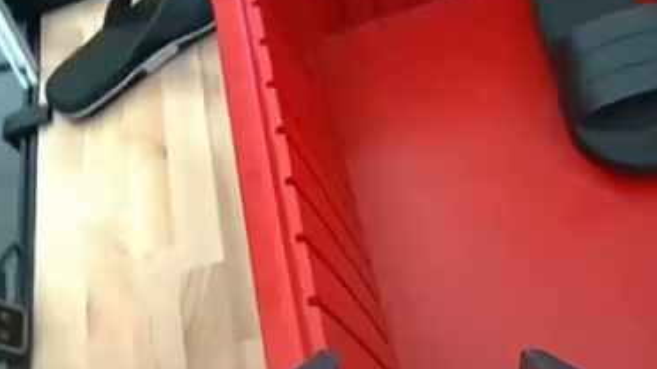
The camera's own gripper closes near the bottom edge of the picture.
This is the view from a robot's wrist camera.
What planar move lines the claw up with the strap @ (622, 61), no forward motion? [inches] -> 6.4 right / 2.1 up
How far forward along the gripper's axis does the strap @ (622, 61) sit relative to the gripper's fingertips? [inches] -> 13.6
